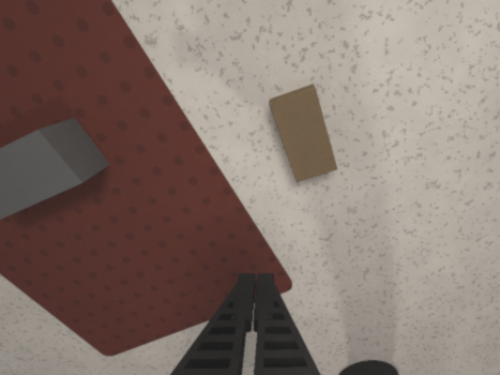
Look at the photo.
L/R offset from the fingertips to the block at (29, 169)	left: 6.8 in
L/R offset from the fingertips to the box at (303, 132)	right: 1.2 in
L/R offset from the fingertips to the spot at (467, 132)	right: 6.9 in
L/R offset from the fingertips to the spot at (385, 121)	right: 4.0 in
remaining stroke from the fingertips to the block at (29, 169)	3.6 in
